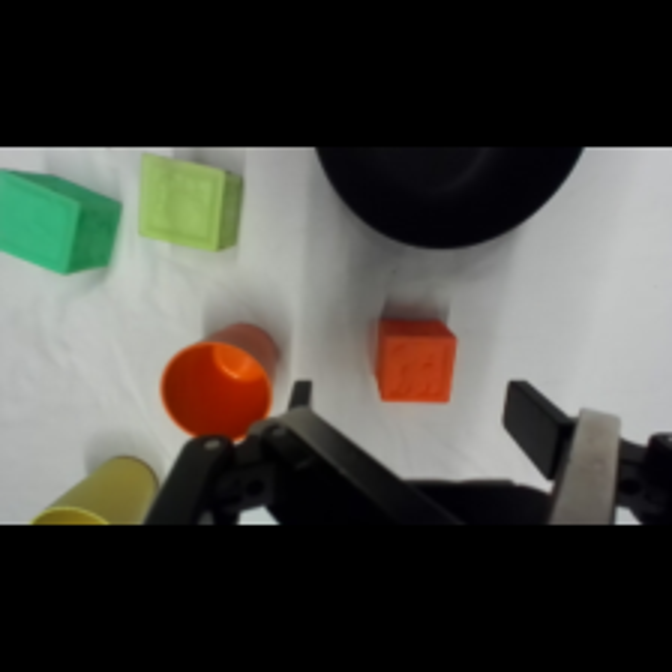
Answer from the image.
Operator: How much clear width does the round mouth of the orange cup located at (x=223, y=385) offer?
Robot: 7.4 centimetres
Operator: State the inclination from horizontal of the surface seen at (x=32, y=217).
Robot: 2 degrees
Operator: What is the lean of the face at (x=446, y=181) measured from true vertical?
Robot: 87 degrees
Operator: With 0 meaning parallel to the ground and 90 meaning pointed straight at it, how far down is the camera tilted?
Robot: 74 degrees
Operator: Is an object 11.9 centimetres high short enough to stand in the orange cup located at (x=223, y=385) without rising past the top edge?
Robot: no
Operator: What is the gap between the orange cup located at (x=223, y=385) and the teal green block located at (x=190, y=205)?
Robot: 5.6 centimetres
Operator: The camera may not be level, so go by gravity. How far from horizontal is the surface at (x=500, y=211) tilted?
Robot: 68 degrees
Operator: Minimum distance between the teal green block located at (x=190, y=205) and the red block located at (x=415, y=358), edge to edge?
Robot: 13.0 centimetres
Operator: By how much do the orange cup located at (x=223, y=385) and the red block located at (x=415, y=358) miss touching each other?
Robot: 7.9 centimetres
